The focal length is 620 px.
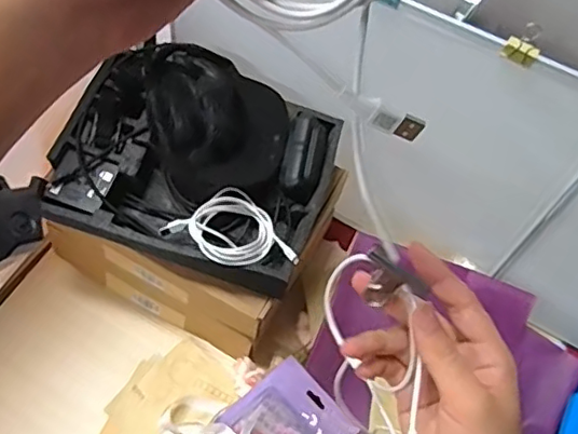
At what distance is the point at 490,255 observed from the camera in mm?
883

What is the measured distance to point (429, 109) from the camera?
2.516 feet

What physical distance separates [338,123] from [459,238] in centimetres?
25.2

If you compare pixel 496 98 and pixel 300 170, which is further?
pixel 300 170

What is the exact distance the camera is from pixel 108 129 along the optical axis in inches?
30.93

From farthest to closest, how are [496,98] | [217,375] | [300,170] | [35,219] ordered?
1. [217,375]
2. [300,170]
3. [496,98]
4. [35,219]

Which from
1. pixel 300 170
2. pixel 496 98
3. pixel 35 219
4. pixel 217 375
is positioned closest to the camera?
pixel 35 219

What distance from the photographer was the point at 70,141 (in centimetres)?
76.4

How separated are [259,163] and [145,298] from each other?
0.923 ft

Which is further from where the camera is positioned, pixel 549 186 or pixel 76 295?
pixel 76 295

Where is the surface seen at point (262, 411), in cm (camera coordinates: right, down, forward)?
(-3.2, 23.1, 73.7)

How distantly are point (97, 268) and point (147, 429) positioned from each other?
245 mm

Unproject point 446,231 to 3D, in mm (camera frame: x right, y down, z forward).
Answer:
(230, 21, 919)

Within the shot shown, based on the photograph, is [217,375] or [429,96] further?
[217,375]

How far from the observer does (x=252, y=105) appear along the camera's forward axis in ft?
2.61

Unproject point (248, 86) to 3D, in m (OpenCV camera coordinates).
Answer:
(-0.052, -0.167, 0.797)

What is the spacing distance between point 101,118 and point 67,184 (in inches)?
3.77

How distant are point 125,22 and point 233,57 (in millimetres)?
613

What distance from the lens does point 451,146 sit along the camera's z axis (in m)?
0.80

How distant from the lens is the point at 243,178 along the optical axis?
785mm

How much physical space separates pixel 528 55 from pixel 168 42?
1.458 ft

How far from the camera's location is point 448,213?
0.89 meters

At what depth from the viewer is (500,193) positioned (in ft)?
2.62
